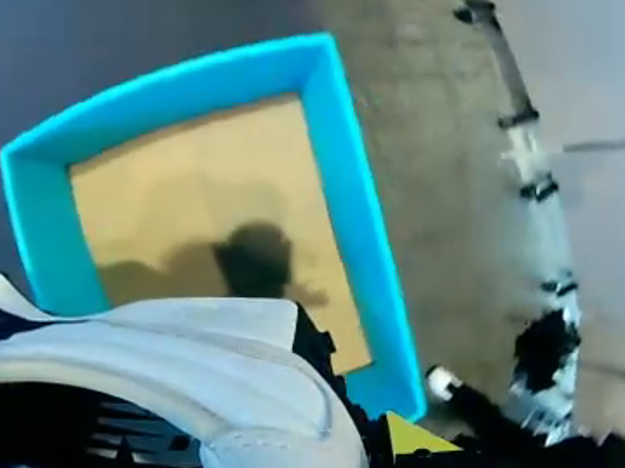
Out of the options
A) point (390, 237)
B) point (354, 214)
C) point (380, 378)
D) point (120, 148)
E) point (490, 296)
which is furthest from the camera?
point (490, 296)

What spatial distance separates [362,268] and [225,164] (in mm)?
190

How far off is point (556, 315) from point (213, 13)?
1.789 metres

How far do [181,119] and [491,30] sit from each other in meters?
1.528

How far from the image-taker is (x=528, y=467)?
0.857 m

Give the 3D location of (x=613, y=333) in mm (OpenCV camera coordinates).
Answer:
(1313, 399, 1164)

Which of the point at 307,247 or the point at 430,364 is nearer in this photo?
the point at 307,247

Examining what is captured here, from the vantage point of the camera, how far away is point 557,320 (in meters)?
1.421

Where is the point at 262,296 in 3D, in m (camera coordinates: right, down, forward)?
(-0.059, 0.071, 0.417)

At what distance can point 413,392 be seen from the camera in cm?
32.4

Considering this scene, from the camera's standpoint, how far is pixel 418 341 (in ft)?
4.465

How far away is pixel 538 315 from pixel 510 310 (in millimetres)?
204

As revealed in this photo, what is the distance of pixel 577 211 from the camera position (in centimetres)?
123.7

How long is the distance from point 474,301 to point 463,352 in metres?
0.228

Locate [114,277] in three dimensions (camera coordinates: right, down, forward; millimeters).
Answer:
(-232, 43, 381)

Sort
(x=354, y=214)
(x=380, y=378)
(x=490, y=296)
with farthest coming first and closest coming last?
(x=490, y=296) → (x=380, y=378) → (x=354, y=214)

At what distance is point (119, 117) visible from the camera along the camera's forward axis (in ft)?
0.970

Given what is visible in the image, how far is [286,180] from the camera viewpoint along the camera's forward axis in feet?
1.353

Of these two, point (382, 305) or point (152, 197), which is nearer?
point (382, 305)

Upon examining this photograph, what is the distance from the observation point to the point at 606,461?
0.761m

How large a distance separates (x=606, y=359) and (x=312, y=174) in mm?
1709

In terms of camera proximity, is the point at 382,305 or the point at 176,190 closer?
the point at 382,305

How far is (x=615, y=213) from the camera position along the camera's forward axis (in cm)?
102.8
